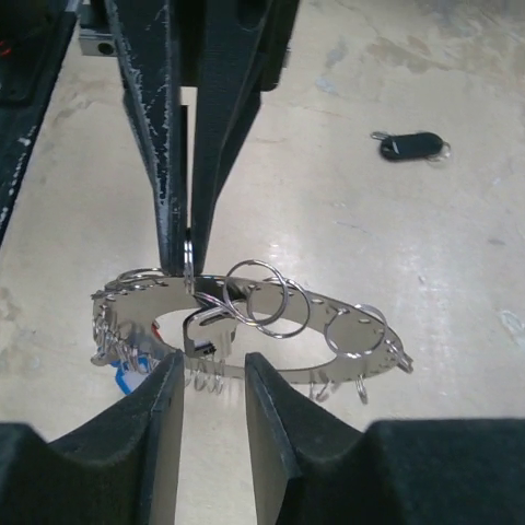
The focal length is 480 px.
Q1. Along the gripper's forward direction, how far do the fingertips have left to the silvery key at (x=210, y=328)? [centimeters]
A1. 1.9 centimeters more.

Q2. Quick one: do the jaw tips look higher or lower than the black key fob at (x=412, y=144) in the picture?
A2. In the picture, the jaw tips appear lower than the black key fob at (x=412, y=144).

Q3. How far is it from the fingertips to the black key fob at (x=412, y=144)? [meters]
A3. Around 0.297 meters to the black key fob at (x=412, y=144).

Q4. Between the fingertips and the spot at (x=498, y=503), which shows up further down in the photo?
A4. In the photo, the spot at (x=498, y=503) appears further down.

